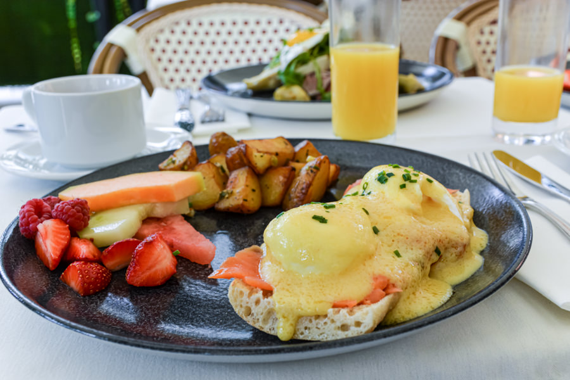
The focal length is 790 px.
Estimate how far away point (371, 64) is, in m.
0.691
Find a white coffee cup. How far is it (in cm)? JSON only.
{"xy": [88, 118], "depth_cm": 63.9}
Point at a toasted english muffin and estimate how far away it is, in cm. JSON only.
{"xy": [308, 325], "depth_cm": 43.2}
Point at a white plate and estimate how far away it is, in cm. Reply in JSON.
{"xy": [314, 109], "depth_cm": 75.3}
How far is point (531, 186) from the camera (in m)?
0.590
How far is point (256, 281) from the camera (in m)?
0.449
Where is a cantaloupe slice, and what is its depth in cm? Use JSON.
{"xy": [137, 189], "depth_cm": 55.2}
